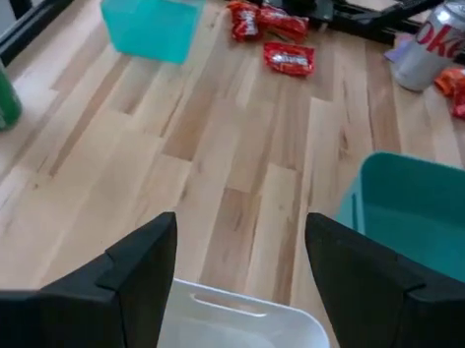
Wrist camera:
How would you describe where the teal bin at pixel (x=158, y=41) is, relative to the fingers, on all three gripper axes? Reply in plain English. To get to the teal bin at pixel (x=158, y=41): 0.092 metres left, 0.078 metres up and 0.384 metres forward.
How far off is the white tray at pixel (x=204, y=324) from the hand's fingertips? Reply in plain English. roughly 0.205 metres
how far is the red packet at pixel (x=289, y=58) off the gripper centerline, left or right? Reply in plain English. About 0.103 metres right, I think.
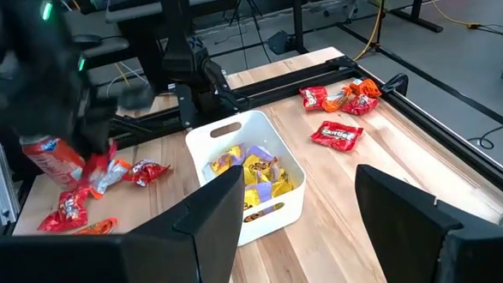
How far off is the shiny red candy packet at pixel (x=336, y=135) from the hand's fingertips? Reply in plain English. roughly 0.430 metres
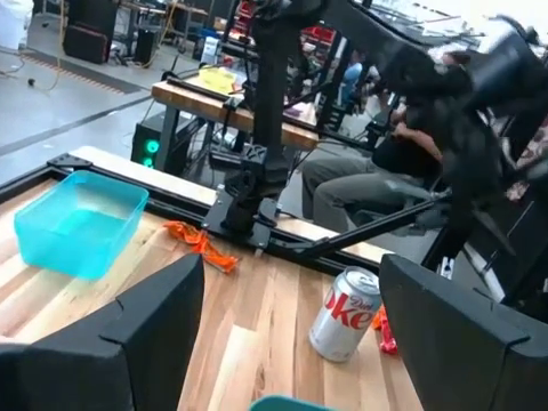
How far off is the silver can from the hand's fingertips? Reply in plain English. roughly 0.380 metres
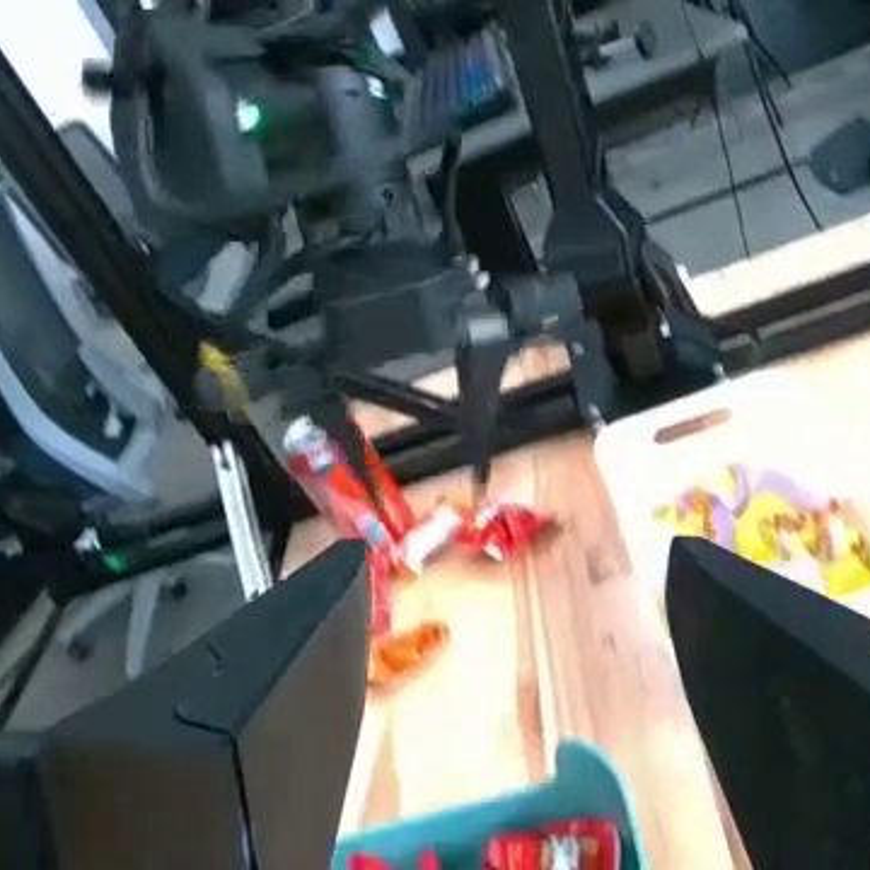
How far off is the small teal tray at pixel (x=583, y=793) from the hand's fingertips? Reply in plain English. roughly 0.316 metres
